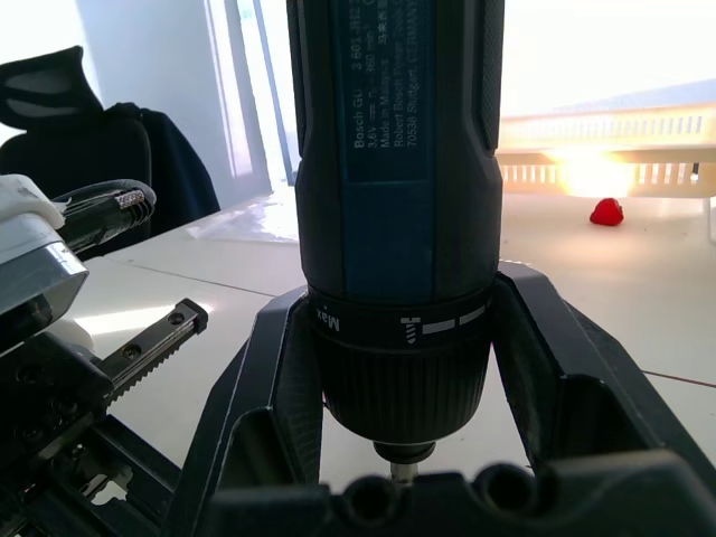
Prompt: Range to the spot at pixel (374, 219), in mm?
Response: 69

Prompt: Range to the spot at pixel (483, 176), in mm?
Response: 68

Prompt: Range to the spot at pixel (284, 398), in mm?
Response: 65

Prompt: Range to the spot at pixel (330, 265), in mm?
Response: 74

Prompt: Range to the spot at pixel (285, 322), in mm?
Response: 77

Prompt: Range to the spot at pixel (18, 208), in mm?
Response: 86

